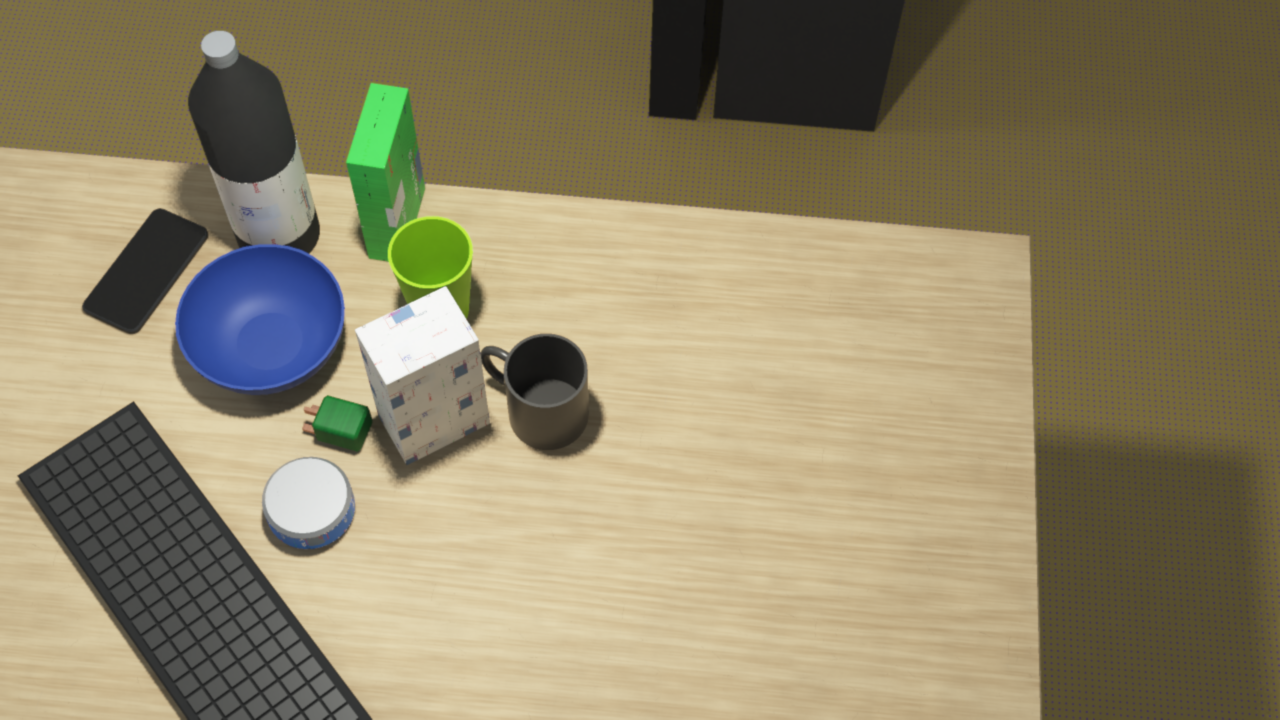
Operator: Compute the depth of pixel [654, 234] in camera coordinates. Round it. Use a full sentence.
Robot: Pixel [654, 234] has a depth from the camera of 1.8m.
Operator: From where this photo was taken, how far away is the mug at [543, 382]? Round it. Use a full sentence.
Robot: The mug at [543, 382] lies at roughly 1.7m from the camera.
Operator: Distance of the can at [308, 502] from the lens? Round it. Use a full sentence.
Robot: The can at [308, 502] is at a depth of 1.6m.
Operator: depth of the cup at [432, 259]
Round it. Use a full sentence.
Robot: Looking through the camera, the cup at [432, 259] is about 1.7m away.
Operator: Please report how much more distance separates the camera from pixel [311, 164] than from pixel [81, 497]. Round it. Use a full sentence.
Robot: The distance from the camera to pixel [311, 164] minus the distance to pixel [81, 497] comes out to 1.3m.
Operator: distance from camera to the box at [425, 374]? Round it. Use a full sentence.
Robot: The camera is separated from the box at [425, 374] by 1.5m.
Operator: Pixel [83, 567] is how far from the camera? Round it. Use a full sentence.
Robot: The camera's distance to pixel [83, 567] comes out to 1.6m.
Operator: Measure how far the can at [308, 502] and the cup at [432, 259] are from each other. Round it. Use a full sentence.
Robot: The estimated distance from the cup at [432, 259] to the can at [308, 502] is 0.3m.
